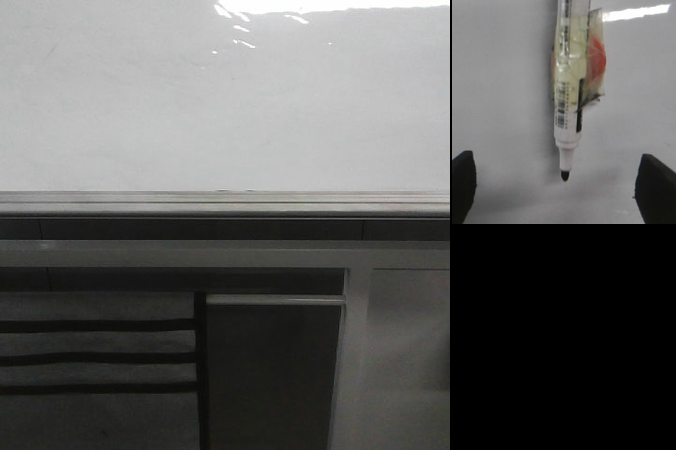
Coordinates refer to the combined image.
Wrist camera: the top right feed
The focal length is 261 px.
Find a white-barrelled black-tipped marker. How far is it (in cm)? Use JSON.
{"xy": [567, 86], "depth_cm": 12.9}
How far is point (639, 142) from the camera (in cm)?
15.9
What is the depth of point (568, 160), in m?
0.14
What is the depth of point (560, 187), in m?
0.17
